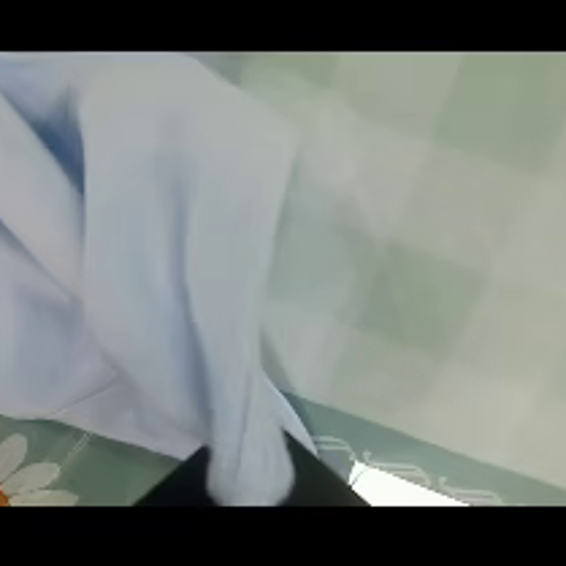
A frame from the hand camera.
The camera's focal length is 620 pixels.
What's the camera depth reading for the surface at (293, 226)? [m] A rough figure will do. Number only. 0.26
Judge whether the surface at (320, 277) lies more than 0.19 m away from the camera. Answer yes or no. yes
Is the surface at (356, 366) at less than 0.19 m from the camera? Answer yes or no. no
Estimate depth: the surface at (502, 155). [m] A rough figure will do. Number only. 0.24
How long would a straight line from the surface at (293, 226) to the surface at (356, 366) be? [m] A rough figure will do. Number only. 0.07
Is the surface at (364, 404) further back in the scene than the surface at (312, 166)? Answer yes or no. yes
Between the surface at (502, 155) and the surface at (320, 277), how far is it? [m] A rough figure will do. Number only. 0.08
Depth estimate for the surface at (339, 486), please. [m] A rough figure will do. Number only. 0.14
